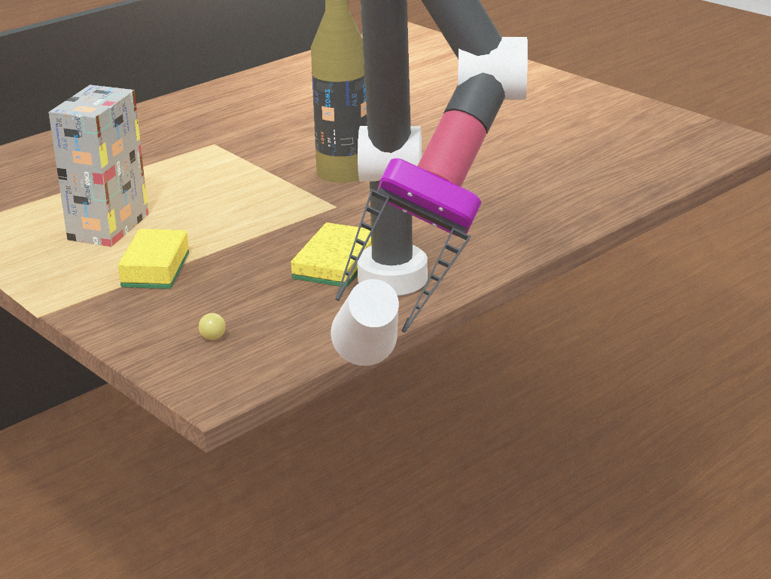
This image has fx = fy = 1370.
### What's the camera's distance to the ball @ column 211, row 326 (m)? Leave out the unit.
1.55

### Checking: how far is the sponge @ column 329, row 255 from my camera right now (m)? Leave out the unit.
1.69

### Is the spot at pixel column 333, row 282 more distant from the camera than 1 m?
Yes.

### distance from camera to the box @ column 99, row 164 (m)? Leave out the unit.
1.72

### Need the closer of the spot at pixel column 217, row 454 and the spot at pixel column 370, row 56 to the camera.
spot at pixel column 370, row 56

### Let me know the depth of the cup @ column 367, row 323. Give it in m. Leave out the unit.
1.28

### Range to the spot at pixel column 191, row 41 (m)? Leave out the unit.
2.48

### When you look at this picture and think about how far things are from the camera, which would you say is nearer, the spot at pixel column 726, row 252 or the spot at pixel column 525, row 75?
spot at pixel column 525, row 75

